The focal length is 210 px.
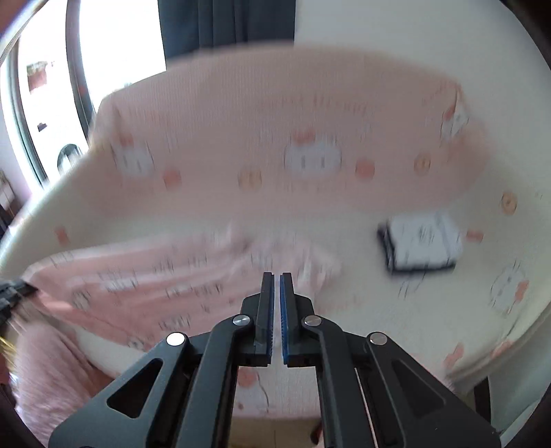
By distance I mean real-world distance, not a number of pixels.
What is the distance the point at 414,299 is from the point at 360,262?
0.474 ft

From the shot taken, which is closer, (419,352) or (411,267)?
(419,352)

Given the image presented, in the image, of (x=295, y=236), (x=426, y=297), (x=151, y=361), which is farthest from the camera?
(x=295, y=236)

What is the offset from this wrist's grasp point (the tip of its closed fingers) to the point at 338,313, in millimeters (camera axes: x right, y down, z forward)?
(111, 115, 214)

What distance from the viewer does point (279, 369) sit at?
10.89 inches

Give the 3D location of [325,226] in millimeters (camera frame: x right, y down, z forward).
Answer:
(124, -5, 509)

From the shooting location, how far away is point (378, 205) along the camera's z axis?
21.56 inches

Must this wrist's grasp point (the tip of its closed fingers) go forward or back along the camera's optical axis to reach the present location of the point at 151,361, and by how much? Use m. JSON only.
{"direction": "back", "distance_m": 0.075}

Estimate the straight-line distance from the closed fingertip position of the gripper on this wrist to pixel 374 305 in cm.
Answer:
30.4

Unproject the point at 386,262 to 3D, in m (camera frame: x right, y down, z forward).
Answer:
(0.242, 0.076, 0.414)

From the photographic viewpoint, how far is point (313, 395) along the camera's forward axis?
9.31 inches

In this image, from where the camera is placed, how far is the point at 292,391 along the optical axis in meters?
0.25

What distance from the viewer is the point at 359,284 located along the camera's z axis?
38.2cm

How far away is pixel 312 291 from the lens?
376 mm

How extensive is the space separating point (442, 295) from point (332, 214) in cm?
34.5

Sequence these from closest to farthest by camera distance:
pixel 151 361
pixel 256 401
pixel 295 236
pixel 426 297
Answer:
pixel 151 361
pixel 256 401
pixel 426 297
pixel 295 236

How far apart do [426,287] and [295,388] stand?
12.89 inches

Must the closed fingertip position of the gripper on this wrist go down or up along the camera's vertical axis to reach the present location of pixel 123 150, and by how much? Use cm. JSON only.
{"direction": "up", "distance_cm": 34.3}

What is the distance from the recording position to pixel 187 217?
21.93 inches

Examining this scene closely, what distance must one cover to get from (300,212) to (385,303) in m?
0.31

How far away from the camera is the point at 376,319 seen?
0.33m

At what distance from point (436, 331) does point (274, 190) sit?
56.1cm

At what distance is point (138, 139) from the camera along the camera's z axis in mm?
638

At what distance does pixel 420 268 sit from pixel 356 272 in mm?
159

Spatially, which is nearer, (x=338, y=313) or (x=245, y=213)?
(x=338, y=313)

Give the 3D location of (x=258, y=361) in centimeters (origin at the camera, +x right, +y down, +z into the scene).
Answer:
(-0.6, 5.0, 6.8)

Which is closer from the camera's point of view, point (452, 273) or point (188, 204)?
point (452, 273)
